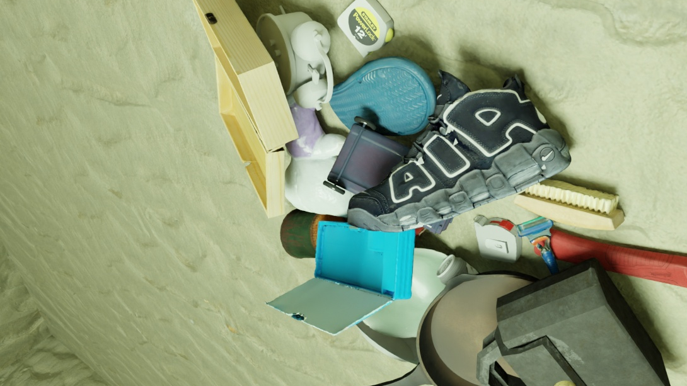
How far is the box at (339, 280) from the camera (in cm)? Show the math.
Edge pixels: (274, 298), (409, 298)
Physical size across the line of sight ≈ 18.2 cm
Size in pixels = 409 - 274 = 135 px
Focal length ≈ 580 px
Distance = focal length × physical size / size in pixels = 580 × 18.2 / 135 = 78.2 cm
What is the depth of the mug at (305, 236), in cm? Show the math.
Edge pixels: (282, 221), (345, 221)
Physical size across the line of sight ≈ 10.4 cm
Size in pixels = 345 - 282 = 63 px
Distance = focal length × physical size / size in pixels = 580 × 10.4 / 63 = 95.7 cm
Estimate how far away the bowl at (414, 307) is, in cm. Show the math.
Edge pixels: (443, 253), (385, 334)
Physical size across the line of sight ≈ 15.2 cm
Size in pixels = √((443 - 385)² + (334 - 253)²) = 100 px
Distance = focal length × physical size / size in pixels = 580 × 15.2 / 100 = 88.2 cm
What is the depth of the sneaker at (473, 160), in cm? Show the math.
Edge pixels: (347, 222), (565, 140)
Physical size across the line of sight ≈ 25.1 cm
Size in pixels = √((565 - 347)² + (222 - 140)²) = 233 px
Distance = focal length × physical size / size in pixels = 580 × 25.1 / 233 = 62.5 cm
